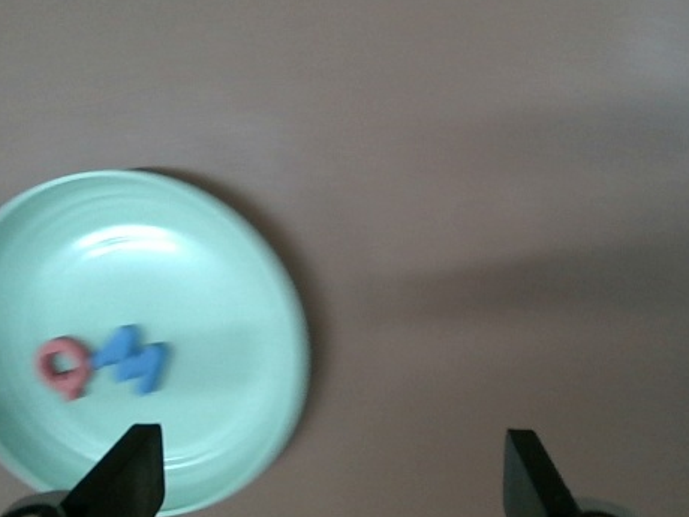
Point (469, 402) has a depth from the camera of 13.3 inches.
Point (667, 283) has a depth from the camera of 12.4 inches.
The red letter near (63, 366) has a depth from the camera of 13.9 inches.
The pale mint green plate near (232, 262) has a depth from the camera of 12.8 inches.
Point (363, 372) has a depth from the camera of 13.4 inches.
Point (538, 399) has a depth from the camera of 13.1 inches.
